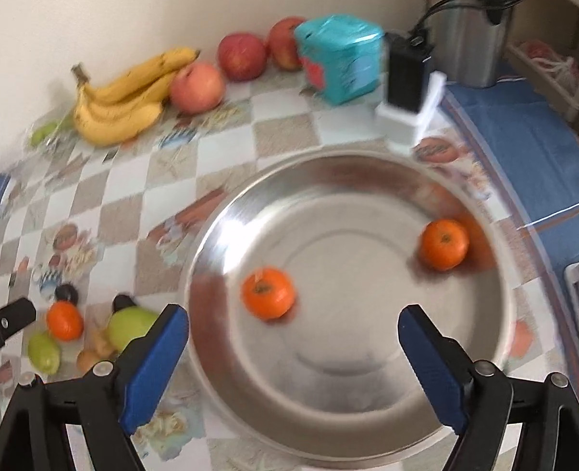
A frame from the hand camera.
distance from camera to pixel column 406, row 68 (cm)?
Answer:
21.1 centimetres
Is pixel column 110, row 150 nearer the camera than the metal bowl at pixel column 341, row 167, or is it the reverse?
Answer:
The metal bowl at pixel column 341, row 167
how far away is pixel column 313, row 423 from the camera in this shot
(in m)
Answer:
0.166 metres
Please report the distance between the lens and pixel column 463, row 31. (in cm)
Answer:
25.9 centimetres
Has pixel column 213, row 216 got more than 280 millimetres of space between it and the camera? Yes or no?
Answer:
No
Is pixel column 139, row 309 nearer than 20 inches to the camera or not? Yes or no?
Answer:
Yes
